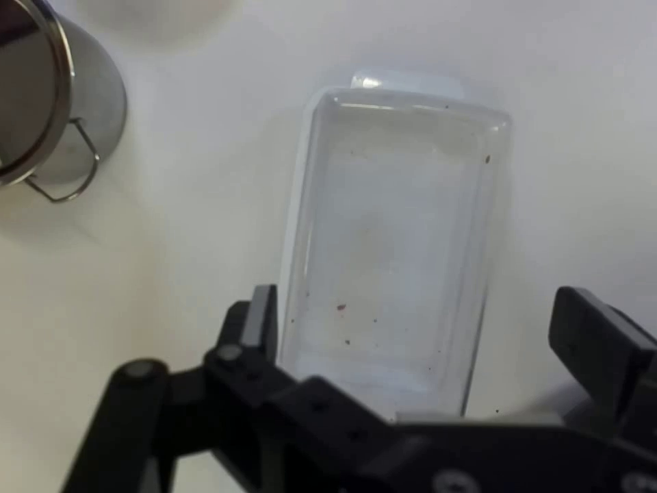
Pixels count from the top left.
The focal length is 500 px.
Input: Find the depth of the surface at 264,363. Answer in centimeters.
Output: 11.2 centimeters.
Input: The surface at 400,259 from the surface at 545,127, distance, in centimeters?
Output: 10.2 centimeters.
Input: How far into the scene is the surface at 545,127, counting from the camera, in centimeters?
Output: 26.4 centimeters.
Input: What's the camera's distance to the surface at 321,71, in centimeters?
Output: 26.7 centimeters.
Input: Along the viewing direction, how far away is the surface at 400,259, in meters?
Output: 0.271 meters.
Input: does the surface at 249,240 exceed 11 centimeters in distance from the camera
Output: Yes.
